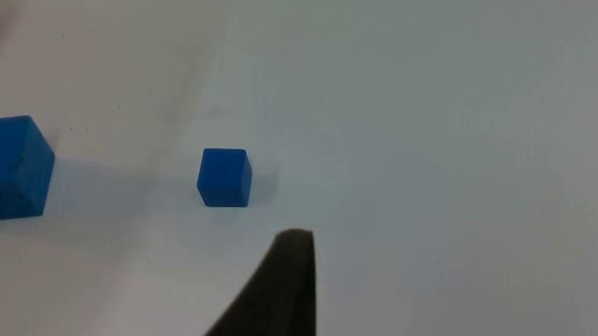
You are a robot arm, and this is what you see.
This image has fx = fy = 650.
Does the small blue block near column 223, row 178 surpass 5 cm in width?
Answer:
no
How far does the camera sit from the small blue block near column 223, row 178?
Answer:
35.9 cm
